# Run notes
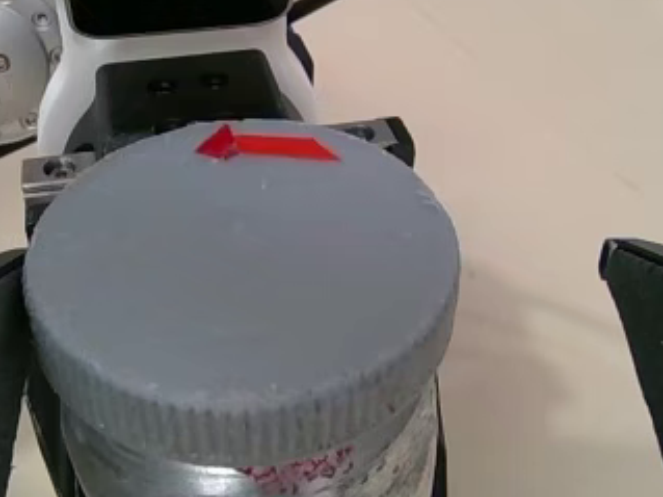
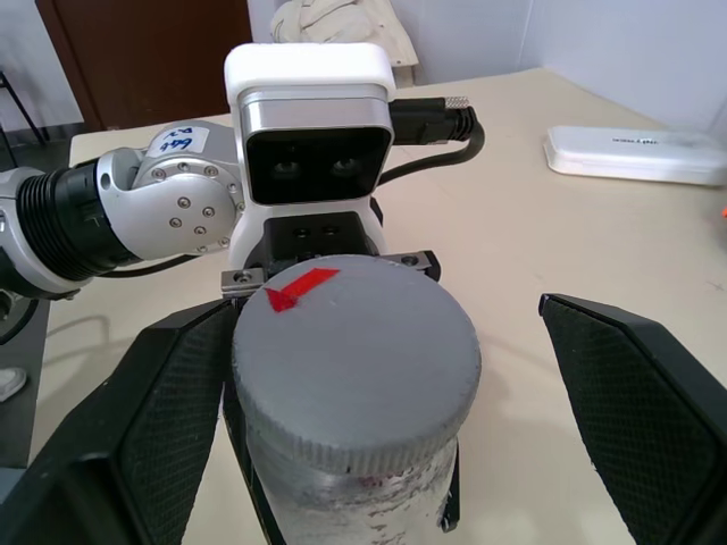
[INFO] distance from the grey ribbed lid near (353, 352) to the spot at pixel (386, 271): 2.5 centimeters
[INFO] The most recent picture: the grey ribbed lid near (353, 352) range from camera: 8.3 centimeters
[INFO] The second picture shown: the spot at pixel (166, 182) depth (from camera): 20.2 centimeters
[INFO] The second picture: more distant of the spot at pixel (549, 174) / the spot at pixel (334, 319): The spot at pixel (549, 174)
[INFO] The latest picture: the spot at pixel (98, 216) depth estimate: 21.1 centimeters
